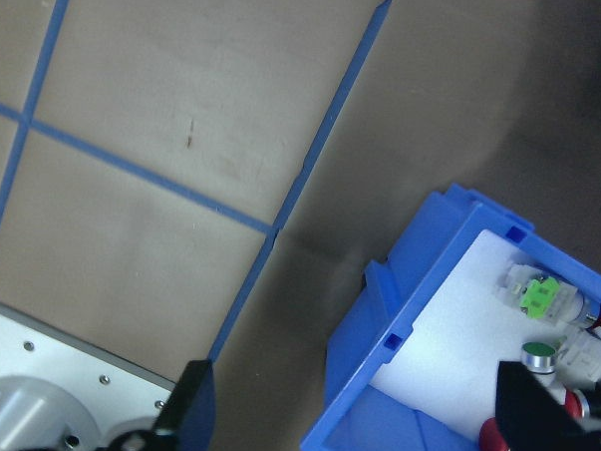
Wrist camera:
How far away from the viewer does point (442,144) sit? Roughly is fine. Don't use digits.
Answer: Three hundred eighty-four millimetres
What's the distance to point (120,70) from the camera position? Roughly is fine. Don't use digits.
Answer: Three hundred eighty-nine millimetres
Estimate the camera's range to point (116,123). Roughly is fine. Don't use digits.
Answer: Four hundred millimetres
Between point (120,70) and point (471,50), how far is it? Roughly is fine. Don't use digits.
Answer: Two hundred eighty-nine millimetres
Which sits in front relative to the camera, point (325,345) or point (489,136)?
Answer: Point (489,136)
